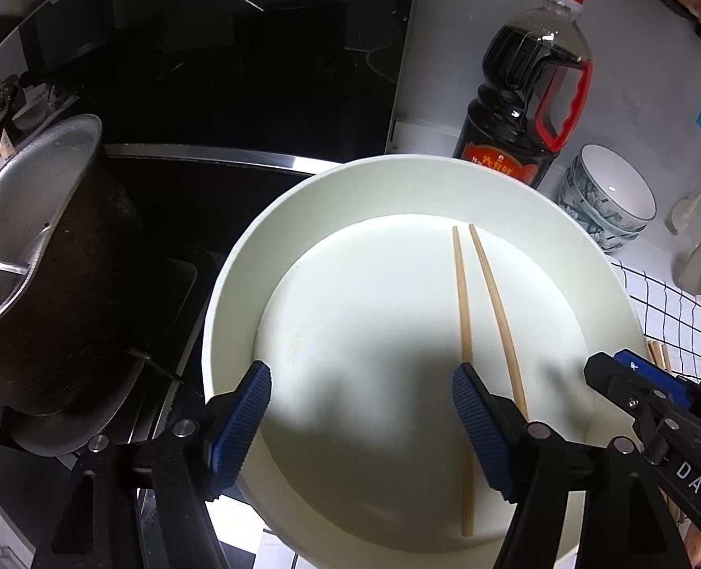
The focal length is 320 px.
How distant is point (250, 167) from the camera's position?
1.089 ft

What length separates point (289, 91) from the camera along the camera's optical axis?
264 millimetres

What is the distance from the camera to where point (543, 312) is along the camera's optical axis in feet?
0.75

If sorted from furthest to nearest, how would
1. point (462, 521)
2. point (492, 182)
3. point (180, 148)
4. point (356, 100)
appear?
1. point (180, 148)
2. point (356, 100)
3. point (492, 182)
4. point (462, 521)

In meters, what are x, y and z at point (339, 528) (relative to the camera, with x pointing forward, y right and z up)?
(0.141, -0.008, -0.137)

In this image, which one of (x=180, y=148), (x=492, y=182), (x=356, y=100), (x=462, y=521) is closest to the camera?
(x=462, y=521)

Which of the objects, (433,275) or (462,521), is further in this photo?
(433,275)

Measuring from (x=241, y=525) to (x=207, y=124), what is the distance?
1.271 ft

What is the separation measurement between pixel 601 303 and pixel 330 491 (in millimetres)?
242

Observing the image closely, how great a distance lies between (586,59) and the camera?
153mm

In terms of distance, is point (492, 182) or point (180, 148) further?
point (180, 148)

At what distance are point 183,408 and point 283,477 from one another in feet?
0.29

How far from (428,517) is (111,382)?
0.683ft

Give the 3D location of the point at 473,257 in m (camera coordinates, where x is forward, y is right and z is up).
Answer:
(0.249, 0.101, 0.023)

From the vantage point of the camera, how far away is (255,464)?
135 mm

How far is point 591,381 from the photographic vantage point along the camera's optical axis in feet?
0.39

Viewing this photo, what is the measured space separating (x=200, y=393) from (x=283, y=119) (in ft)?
0.88

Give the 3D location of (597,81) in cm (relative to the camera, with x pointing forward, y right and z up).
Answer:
(22.0, 27.5, 23.0)

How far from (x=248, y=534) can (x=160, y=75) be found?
1.444 ft

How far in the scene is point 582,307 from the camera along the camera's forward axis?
0.22 metres

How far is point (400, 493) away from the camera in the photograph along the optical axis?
155 mm

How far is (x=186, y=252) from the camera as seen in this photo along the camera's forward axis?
0.26 metres

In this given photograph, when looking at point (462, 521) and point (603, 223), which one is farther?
point (603, 223)
